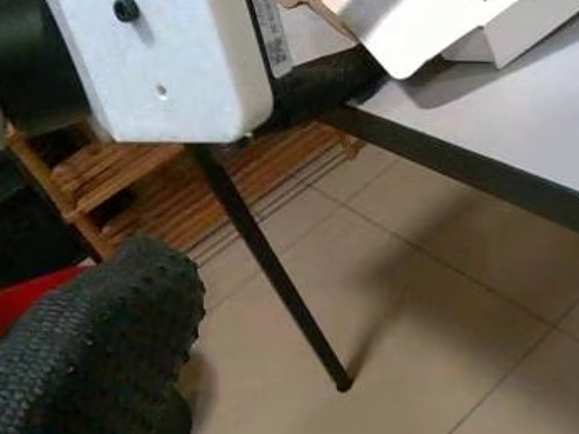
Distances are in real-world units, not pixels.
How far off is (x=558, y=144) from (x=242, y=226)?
2.138 feet

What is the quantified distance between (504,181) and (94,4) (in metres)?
0.119

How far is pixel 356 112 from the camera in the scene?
0.813 ft

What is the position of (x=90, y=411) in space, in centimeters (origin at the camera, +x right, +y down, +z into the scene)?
(-2.0, 2.0, 7.2)

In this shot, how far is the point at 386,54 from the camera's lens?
0.229m

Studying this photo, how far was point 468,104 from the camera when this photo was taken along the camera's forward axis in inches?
8.57

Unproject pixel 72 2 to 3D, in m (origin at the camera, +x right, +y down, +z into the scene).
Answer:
(-0.051, -0.051, 0.168)

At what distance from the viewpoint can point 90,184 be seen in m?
1.275

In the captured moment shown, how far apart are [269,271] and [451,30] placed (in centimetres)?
65.9

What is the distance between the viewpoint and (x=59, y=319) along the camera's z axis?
0.077 metres

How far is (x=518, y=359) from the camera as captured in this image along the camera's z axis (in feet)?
3.027

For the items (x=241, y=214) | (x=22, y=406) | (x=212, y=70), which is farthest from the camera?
(x=241, y=214)

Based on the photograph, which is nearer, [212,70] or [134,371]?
[134,371]

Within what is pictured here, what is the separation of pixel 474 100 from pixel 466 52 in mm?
20

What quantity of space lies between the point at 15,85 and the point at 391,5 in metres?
0.130

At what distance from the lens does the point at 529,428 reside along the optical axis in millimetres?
855

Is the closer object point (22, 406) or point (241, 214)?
point (22, 406)

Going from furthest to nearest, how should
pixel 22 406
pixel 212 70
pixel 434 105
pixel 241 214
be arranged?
1. pixel 241 214
2. pixel 434 105
3. pixel 212 70
4. pixel 22 406

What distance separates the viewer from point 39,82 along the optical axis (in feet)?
0.625

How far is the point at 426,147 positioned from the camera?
22.0 cm

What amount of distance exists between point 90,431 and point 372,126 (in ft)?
0.610

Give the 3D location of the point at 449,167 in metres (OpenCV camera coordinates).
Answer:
(0.052, -0.016, 0.215)
